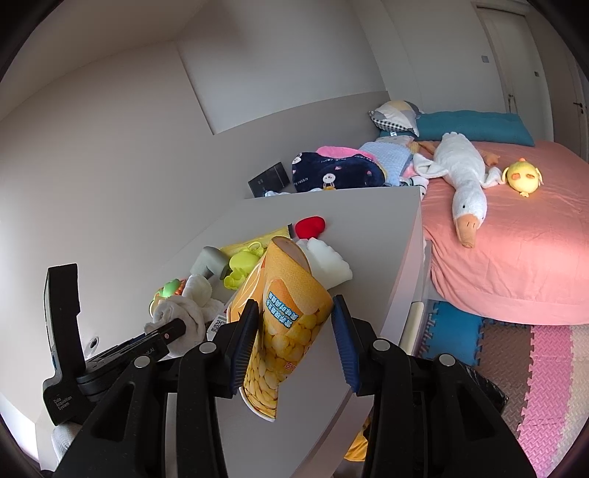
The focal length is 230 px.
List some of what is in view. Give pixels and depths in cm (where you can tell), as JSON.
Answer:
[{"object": "yellow-orange corn snack cup", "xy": [285, 324], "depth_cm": 10.2}, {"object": "plush goose", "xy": [464, 176], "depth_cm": 68.4}, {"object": "pink bed", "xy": [515, 235]}]

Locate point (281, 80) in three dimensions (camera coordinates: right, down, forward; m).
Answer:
(-0.056, -0.691, 0.750)

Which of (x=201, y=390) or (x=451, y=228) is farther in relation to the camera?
(x=451, y=228)

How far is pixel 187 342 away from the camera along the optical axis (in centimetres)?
20.3

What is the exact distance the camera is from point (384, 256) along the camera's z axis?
0.848 ft

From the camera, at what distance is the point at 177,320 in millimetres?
203

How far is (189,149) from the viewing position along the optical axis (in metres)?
0.509

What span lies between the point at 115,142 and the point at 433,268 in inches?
41.46

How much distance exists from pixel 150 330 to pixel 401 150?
1.185 m

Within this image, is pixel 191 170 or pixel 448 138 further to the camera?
pixel 448 138

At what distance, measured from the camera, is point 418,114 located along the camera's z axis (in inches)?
59.55

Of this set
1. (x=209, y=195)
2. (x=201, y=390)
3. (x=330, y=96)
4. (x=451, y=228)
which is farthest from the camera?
(x=330, y=96)

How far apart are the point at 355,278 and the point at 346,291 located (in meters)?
0.020

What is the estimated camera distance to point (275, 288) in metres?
0.110

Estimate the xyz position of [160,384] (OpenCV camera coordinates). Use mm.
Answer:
(-50, 51, 61)

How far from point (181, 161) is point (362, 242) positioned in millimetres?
482

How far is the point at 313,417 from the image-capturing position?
0.137 m

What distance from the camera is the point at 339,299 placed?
4.40 inches
